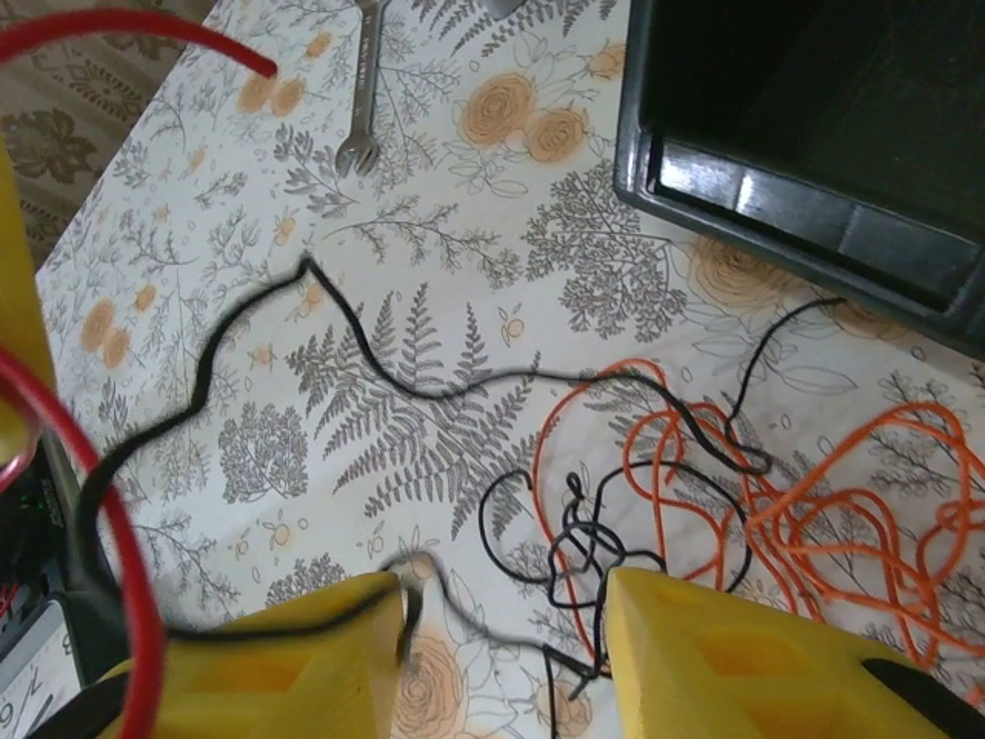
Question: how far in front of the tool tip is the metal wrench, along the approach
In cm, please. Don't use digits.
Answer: twenty-seven centimetres

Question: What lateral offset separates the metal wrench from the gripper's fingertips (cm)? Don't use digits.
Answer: left by seven centimetres

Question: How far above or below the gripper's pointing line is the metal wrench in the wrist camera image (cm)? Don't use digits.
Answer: up by four centimetres

